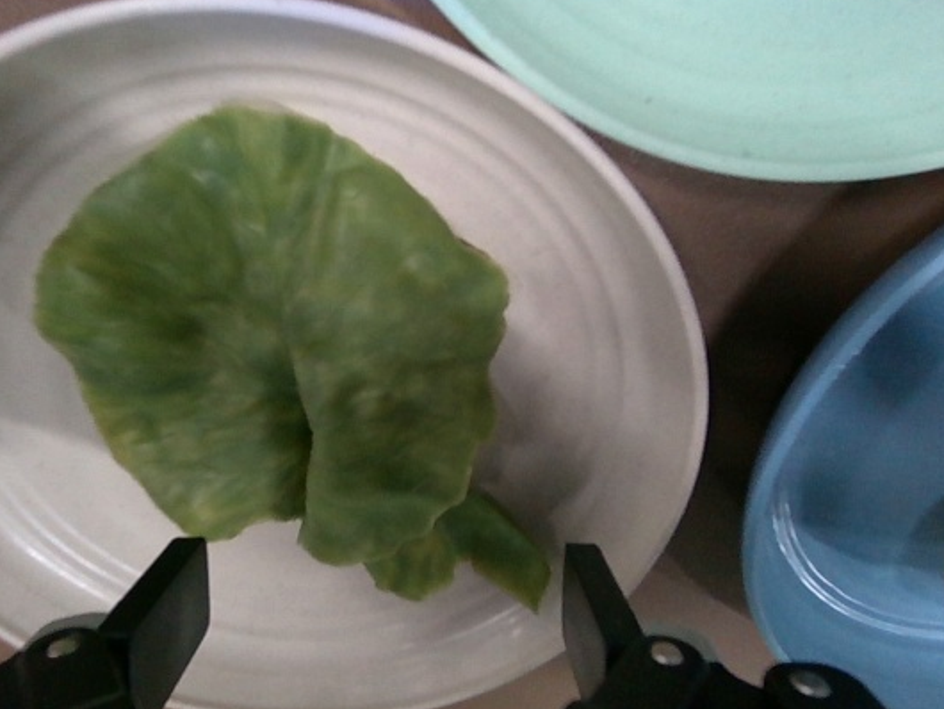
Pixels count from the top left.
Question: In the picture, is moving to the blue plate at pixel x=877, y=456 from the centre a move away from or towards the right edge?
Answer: towards

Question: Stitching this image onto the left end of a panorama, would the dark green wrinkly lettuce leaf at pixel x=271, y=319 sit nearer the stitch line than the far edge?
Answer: no

